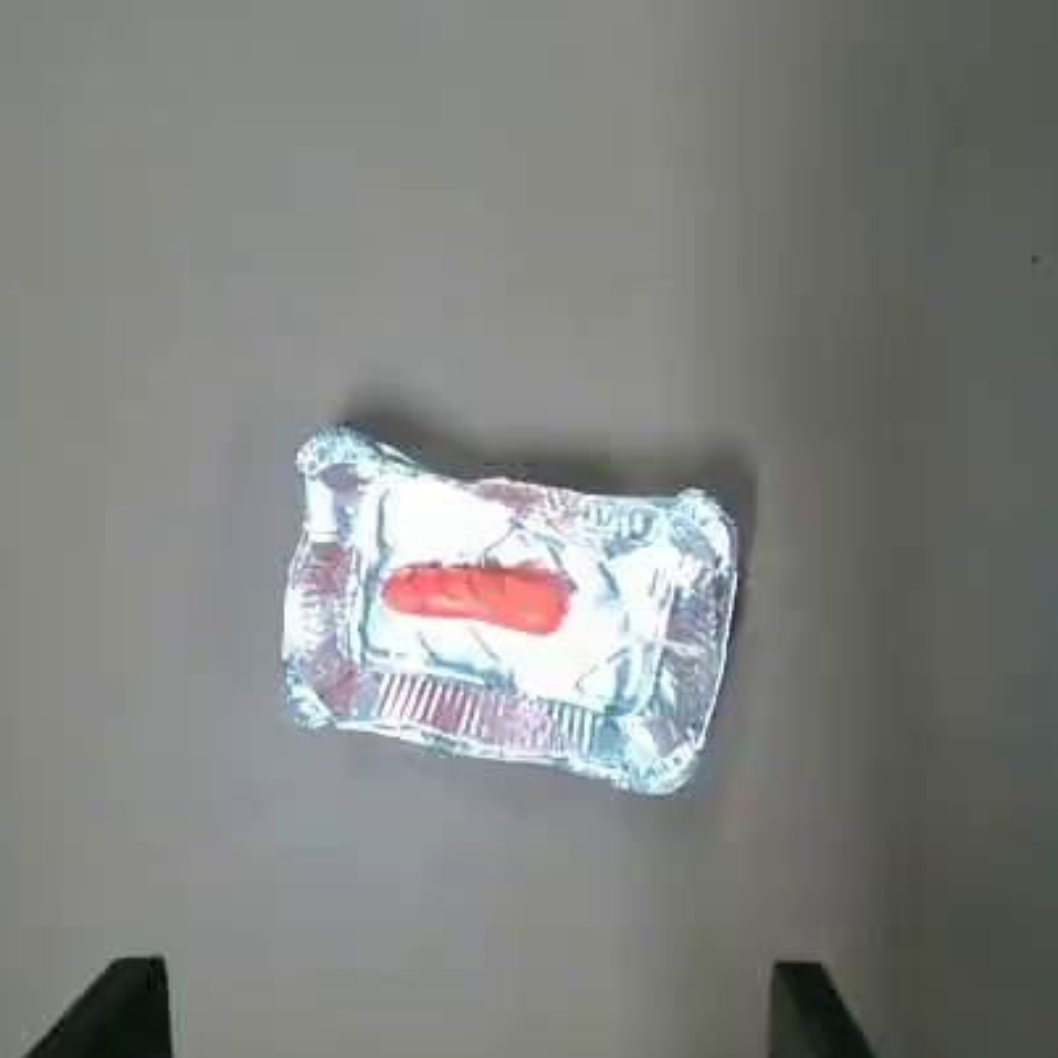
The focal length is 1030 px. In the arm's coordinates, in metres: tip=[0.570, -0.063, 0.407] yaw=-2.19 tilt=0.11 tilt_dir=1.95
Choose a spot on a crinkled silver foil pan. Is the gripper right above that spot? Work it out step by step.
Crinkled silver foil pan: pixel (646, 738)
Where the gripper would land: (573, 581)
Offset right in the picture ≈ 0.039 m
Offset up in the picture ≈ -0.080 m
Picture right, in the arm's axes = (cos(yaw), sin(yaw)) = (cos(-2.19), sin(-2.19)) = (-0.580, -0.814)
Picture up, in the arm's axes = (-sin(yaw), cos(yaw)) = (0.814, -0.580)
Move = offset right * picture right + offset up * picture up = 0.039 * (-0.580, -0.814) + (-0.080) * (0.814, -0.580) = (-0.088, 0.015) m
New position = tip + move = (0.570, -0.063) + (-0.088, 0.015) = (0.482, -0.048) m
Distance to move = sqrt((-0.088)^2 + 0.015^2) = 0.089 m
Lined up (within 0.02 m)? 0.089 >= 0.02, so no
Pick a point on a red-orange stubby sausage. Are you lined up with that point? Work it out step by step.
Red-orange stubby sausage: pixel (477, 598)
Where the gripper would land: (573, 581)
Offset right in the picture ≈ -0.049 m
Offset up in the picture ≈ -0.009 m
Picture right, in the arm's axes = (cos(yaw), sin(yaw)) = (cos(-2.19), sin(-2.19)) = (-0.580, -0.814)
Picture up, in the arm's axes = (-sin(yaw), cos(yaw)) = (0.814, -0.580)
Move = offset right * picture right + offset up * picture up = -0.049 * (-0.580, -0.814) + (-0.009) * (0.814, -0.580) = (0.021, 0.045) m
New position = tip + move = (0.570, -0.063) + (0.021, 0.045) = (0.591, -0.018) m
Distance to move = sqrt(0.021^2 + 0.045^2) = 0.050 m
Lined up (within 0.02 m)? 0.050 >= 0.02, so no
